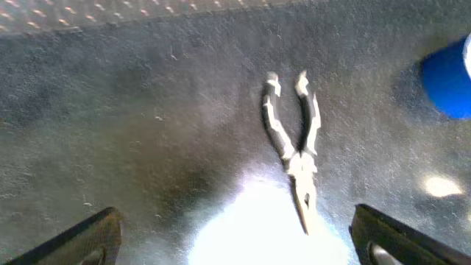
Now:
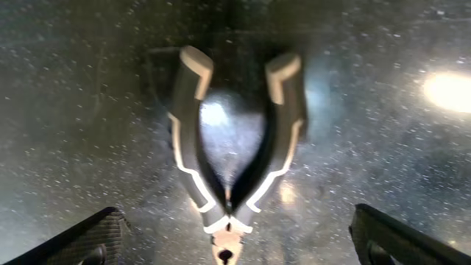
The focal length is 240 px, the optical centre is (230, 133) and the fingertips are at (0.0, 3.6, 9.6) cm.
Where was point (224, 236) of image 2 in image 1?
[302, 176]
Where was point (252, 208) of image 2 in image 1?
[310, 149]
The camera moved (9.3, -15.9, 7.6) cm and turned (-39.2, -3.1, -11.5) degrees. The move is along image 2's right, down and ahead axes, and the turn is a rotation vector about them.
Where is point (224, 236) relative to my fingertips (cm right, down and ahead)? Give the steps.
Match in image 1: (302, 176)
Lens distortion: small
Without the rotation = (302, 176) rotated by (39.2, 3.1, 11.5) degrees = (332, 18)
Parallax in y = 18 - 236 = -218 px
Pixels from centre = 18 - 133 = -115 px
Depth = (focal length * move down - pixels from centre * move ahead) / parallax = (240 * (-15.9) - (-115) * 7.6) / (-218) = (-3816 - (-874)) / (-218) = -2942 / (-218) = 13.5 cm
Right of the camera = (x - centre x) * depth / focal length = (224 - 230) * 13.5 / 240 = -0.3 cm
Down from the camera = (y - centre y) * depth / focal length = (236 - 133) * 13.5 / 240 = 5.8 cm
From the fingertips = (right, down, depth) - fingertips = (-0.3, 5.8, 13.5) - (0.0, 3.6, 9.6) = (-0.3, 2.2, 3.9) cm
Between the fingers? no
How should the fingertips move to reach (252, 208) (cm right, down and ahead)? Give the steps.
Match in image 1: (310, 149)
Lens distortion: small
Without the rotation = (310, 149) rotated by (39.2, 3.1, 11.5) degrees = (356, -14)
Parallax in y = -14 - 208 = -222 px
Pixels from centre = -14 - 133 = -147 px
Depth = (focal length * move down - pixels from centre * move ahead) / parallax = (240 * (-15.9) - (-147) * 7.6) / (-222) = (-3816 - (-1117.2)) / (-222) = -2698.8 / (-222) = 12.2 cm
Right of the camera = (x - centre x) * depth / focal length = (252 - 230) * 12.2 / 240 = 1.1 cm
Down from the camera = (y - centre y) * depth / focal length = (208 - 133) * 12.2 / 240 = 3.8 cm
From the fingertips = (right, down, depth) - fingertips = (1.1, 3.8, 12.2) - (0.0, 3.6, 9.6) = (1.1, 0.2, 2.6) cm
Between the fingers? no
